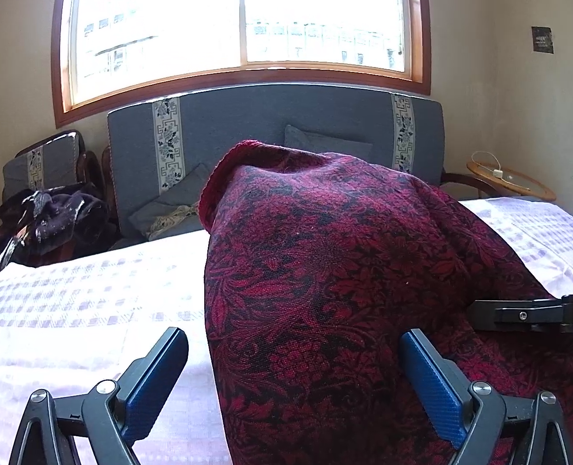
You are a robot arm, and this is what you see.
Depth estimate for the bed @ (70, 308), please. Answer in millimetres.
212mm
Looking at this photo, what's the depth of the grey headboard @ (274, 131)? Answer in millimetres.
1008mm
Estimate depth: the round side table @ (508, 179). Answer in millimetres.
958mm
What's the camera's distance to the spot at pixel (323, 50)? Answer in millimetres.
1211mm
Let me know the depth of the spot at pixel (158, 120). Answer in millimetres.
933mm
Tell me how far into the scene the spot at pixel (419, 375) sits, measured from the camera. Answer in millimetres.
86mm
